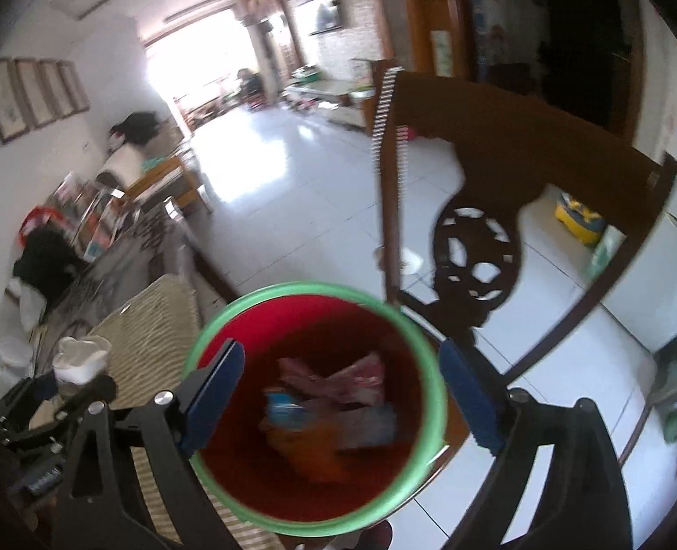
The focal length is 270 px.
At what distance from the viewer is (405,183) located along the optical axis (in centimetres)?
164.7

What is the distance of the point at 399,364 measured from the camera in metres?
0.247

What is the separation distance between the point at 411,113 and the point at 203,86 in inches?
204.36

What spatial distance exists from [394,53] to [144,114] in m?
3.005

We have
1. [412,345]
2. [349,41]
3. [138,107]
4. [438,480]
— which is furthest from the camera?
[138,107]

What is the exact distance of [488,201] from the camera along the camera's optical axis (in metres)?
0.297

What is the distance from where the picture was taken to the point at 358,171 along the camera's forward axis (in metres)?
1.853

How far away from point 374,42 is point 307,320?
8.502ft

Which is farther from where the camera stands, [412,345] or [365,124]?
[365,124]

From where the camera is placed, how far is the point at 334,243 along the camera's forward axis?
4.745 feet

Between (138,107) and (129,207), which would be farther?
(138,107)

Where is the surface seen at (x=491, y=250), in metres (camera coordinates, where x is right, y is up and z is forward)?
(0.210, 0.032, 0.329)

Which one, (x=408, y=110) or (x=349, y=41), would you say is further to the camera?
(x=349, y=41)

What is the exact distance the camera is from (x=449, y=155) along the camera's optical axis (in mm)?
1757

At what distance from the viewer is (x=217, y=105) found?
13.541ft

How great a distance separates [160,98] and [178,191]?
2.082m

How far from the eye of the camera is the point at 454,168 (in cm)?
165.0

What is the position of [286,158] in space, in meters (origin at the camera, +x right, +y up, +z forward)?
(-0.477, 1.065, 2.294)

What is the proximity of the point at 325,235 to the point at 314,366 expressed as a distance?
48.31 inches

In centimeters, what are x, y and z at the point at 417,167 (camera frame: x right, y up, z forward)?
(55.2, 75.2, 173.6)

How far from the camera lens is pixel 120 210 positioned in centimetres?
139.2

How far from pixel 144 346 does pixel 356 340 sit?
328mm

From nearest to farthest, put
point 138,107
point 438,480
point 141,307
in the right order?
point 141,307, point 438,480, point 138,107
